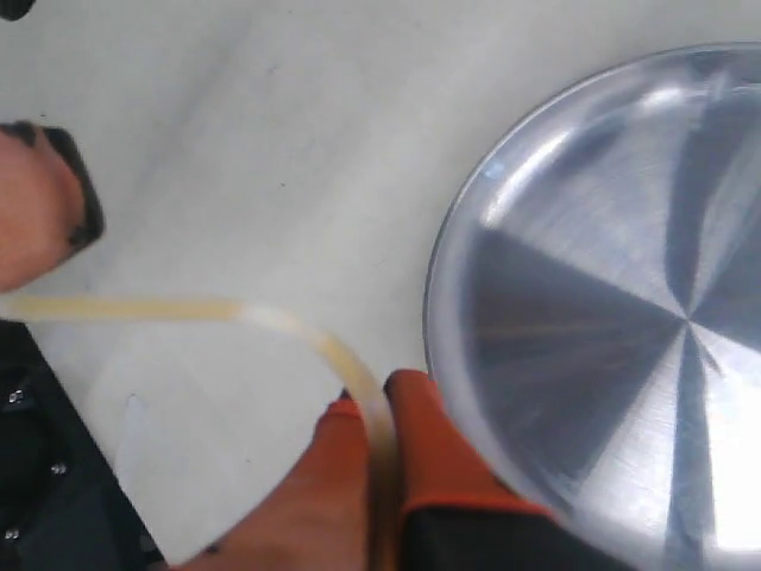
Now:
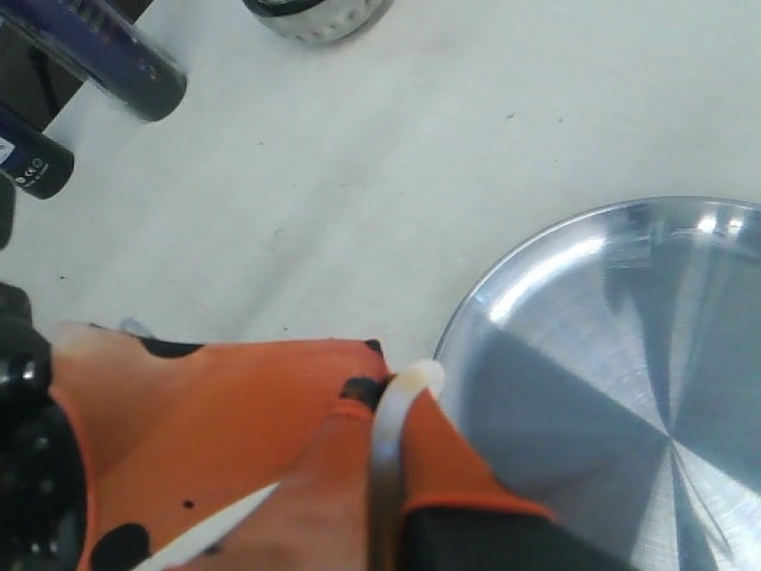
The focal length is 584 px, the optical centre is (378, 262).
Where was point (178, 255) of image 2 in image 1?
[163, 95]
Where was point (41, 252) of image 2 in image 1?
[18, 86]
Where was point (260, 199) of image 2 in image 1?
[249, 29]
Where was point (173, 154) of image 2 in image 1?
out of view
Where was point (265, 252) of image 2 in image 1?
[258, 96]
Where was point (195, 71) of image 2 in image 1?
out of view
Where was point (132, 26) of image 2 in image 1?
out of view
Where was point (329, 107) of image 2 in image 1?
out of view
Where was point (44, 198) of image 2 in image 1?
[13, 21]
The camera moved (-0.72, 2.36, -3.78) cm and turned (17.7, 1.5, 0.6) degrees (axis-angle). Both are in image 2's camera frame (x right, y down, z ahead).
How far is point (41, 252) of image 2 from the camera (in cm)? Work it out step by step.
Same point in image 1: (18, 86)
Lens distortion: small
With the camera's turn undone = (18, 86) rotated by (-17.7, -1.5, -0.6) degrees = (11, 274)
Parallax in x = 11 - 41 = -30 px
Pixels from centre = 11 - 378 = -367 px
Depth = (focal length × move right - pixels from centre × move ahead) / parallax = (584 × (-0.72) - (-367) × (-3.78)) / (-30) = (-420.48 - 1387.26) / (-30) = -1807.74 / (-30) = 60.3 cm
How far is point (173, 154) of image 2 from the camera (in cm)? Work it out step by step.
Same point in image 1: out of view, so can't triangulate
Depth ≈ 57.6 cm
